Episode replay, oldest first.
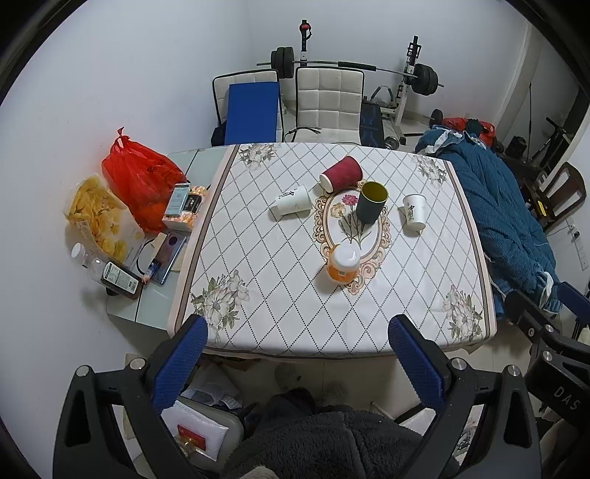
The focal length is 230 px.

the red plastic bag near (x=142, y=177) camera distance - 0.536 meters
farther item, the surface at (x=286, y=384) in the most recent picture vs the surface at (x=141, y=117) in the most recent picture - The surface at (x=286, y=384) in the most recent picture
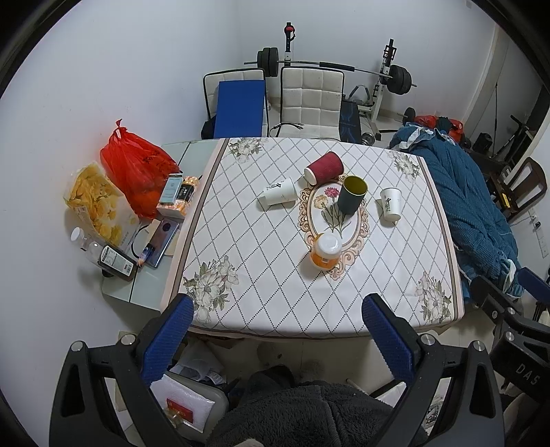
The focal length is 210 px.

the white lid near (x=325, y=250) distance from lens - 0.472 meters
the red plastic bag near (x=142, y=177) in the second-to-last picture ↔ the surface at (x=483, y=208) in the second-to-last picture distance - 1.767 meters
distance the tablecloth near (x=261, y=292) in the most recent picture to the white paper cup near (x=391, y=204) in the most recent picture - 0.461 meters
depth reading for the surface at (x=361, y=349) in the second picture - 1.050 meters
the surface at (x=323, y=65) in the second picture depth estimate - 1.524 meters
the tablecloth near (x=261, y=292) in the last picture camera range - 0.520 meters
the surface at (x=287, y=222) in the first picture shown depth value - 0.628 meters
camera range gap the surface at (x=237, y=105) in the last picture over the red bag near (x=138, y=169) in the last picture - 0.575 meters
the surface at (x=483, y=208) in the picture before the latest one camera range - 1.082 meters
